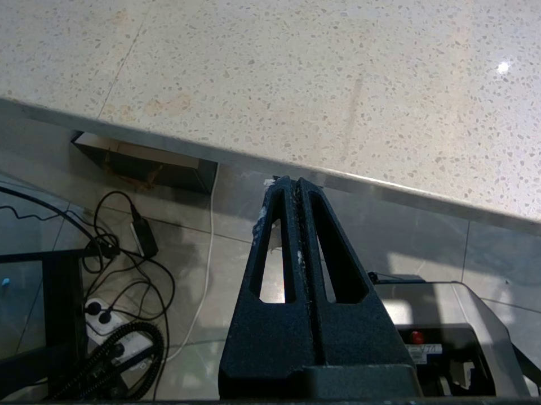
Operator: What's the range from the camera to the spot at x=233, y=268? Round it.
Robot: Looks like 42 in.
Operator: Not the pixel distance, the real one: how far is the spot at x=303, y=28 from the spot at x=70, y=216? Round it.
Robot: I'd say 41 in.
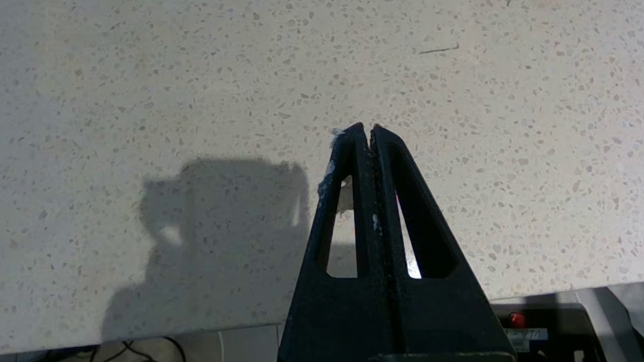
Operator: What's the range from the camera to the spot at x=616, y=85? Round it.
Robot: Looks like 10 in.
Operator: Not the pixel distance, the real one: how far is the spot at x=245, y=270 from the spot at x=531, y=50? Round it.
Robot: I'd say 9 in.
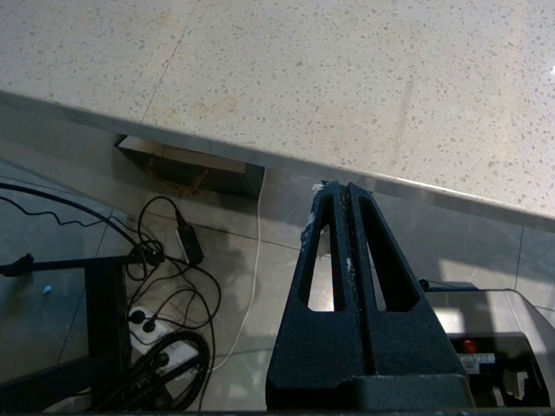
Operator: What's the range from the camera to the spot at x=182, y=195? Round it.
Robot: Looks like 45 in.
Operator: Not the pixel distance, the real one: how far is the spot at x=43, y=80 from the spot at x=543, y=174? Round it.
Robot: I'd say 15 in.
